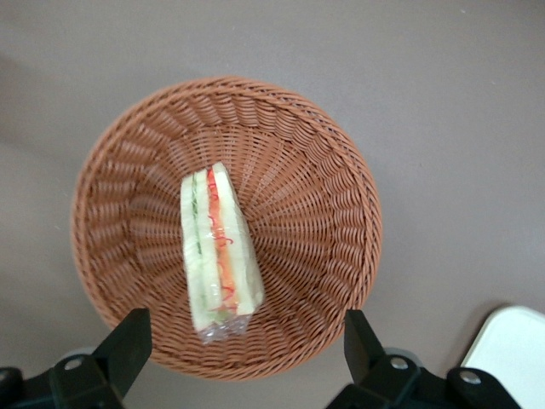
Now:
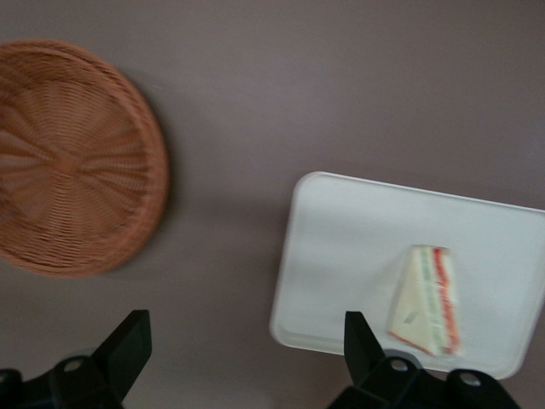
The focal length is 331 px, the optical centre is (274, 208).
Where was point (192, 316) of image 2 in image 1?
out of view
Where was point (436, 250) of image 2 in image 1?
out of view
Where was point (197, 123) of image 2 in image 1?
[398, 217]
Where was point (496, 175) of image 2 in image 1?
out of view
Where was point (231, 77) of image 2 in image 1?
[454, 176]
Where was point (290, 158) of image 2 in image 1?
[489, 281]
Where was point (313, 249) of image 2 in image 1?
hidden
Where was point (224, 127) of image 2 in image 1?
[427, 230]
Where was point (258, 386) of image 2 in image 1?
out of view
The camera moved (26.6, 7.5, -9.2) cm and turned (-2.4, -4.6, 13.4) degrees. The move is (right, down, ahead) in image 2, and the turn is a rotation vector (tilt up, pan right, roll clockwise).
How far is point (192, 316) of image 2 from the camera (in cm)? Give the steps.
Same point in image 1: out of view, so can't triangulate
Depth by eye: about 50.0 cm
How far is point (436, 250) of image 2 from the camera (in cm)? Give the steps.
Same point in image 1: out of view, so can't triangulate
Depth by eye: about 47.1 cm
